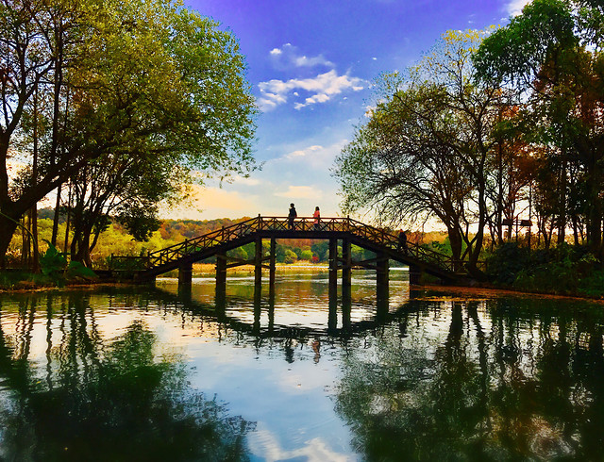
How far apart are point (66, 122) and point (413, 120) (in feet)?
68.9

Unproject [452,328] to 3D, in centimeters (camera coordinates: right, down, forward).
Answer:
(432, 281, 1229)

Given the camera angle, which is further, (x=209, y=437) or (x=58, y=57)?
(x=58, y=57)

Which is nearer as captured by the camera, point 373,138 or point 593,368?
point 593,368

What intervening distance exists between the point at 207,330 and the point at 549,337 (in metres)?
8.96

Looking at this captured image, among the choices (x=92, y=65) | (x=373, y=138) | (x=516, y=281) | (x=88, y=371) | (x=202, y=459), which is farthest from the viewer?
(x=373, y=138)

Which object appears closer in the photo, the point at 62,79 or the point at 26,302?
the point at 26,302

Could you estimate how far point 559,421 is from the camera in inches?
207

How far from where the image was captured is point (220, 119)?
927 inches

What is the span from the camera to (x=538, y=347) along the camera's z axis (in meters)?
9.69

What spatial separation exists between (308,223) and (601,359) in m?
22.5

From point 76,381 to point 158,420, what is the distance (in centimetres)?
233

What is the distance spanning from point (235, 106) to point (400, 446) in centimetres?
2214

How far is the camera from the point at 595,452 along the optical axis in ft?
14.6

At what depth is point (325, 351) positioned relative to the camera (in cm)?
920

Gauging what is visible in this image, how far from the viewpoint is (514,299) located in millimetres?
20875

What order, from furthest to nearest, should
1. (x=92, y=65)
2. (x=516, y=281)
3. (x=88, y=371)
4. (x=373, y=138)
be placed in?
(x=373, y=138), (x=516, y=281), (x=92, y=65), (x=88, y=371)

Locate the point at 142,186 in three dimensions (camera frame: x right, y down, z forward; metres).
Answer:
(-11.25, -3.15, 30.09)

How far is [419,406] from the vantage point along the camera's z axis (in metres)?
5.75

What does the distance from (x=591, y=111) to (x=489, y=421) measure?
1028 inches

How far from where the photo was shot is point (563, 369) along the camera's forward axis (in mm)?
7789

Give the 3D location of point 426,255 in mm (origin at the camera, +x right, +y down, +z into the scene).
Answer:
(8909, 1795, 30719)

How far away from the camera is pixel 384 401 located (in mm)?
5953
